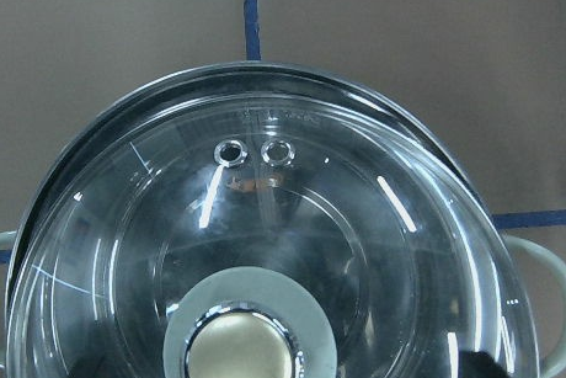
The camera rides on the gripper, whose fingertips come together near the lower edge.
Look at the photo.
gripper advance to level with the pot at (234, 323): 5 centimetres
